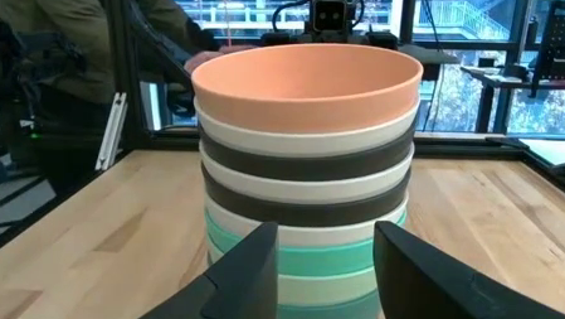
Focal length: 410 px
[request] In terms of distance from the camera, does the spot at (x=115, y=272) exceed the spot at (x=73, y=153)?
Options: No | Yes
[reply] No
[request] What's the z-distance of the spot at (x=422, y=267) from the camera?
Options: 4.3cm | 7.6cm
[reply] 7.6cm
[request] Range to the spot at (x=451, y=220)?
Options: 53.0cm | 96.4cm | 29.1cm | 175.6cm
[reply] 53.0cm
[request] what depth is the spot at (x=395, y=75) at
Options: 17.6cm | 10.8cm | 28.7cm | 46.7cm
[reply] 28.7cm
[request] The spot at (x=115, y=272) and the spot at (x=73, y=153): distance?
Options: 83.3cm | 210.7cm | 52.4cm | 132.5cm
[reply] 52.4cm
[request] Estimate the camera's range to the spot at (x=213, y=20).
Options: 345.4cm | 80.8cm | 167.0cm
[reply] 345.4cm
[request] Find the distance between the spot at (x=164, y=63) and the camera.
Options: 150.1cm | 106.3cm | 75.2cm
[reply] 75.2cm
